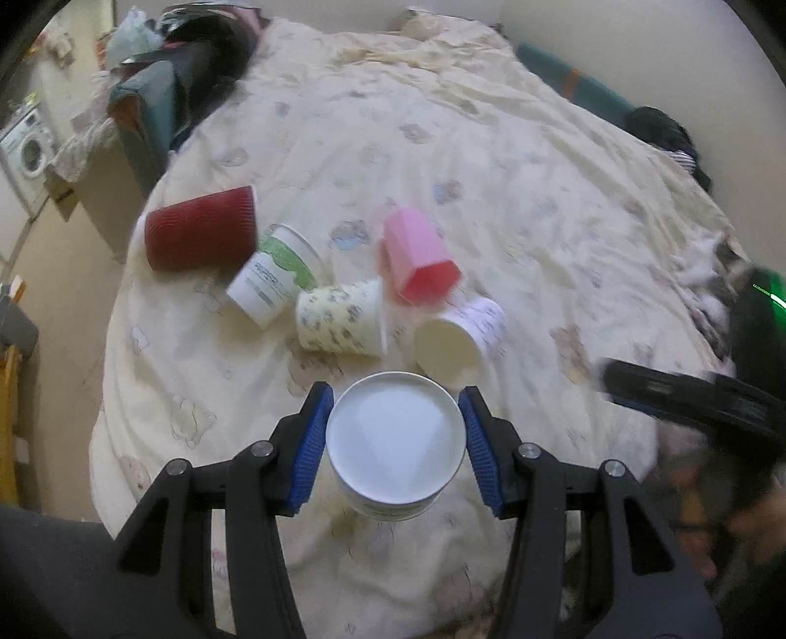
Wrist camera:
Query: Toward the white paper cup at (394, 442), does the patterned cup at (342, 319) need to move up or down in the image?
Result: down
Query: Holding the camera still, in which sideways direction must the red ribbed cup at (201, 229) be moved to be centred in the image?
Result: right
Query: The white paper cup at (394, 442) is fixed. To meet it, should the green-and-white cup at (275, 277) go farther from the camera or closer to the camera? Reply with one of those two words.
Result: closer
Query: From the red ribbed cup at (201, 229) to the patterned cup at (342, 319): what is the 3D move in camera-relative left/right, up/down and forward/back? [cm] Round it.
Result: right: 14, down: 8 and forward: 0
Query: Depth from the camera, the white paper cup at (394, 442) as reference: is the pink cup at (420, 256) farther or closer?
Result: farther
